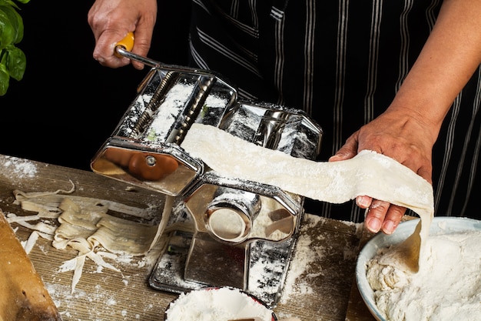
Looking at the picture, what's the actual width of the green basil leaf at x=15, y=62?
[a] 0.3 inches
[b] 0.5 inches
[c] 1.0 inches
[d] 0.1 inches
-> c
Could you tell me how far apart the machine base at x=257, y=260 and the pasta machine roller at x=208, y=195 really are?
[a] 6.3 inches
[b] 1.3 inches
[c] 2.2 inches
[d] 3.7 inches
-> a
